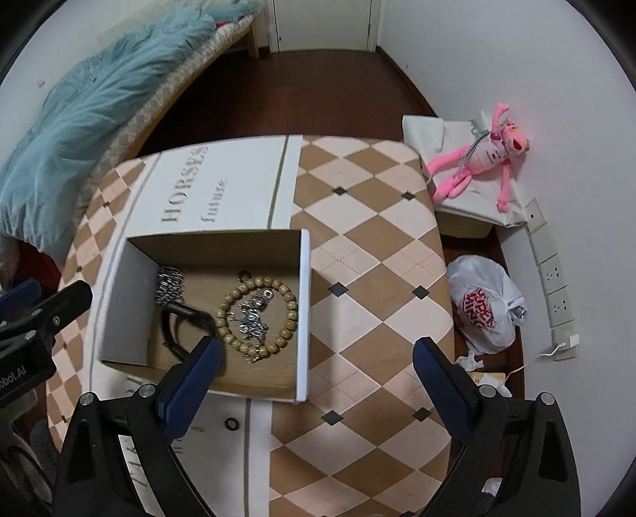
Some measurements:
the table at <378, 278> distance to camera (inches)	9.3
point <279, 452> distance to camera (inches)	6.9
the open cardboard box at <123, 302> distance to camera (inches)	7.0
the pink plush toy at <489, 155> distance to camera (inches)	20.6
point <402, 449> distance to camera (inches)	6.8
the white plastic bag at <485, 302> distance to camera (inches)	18.7
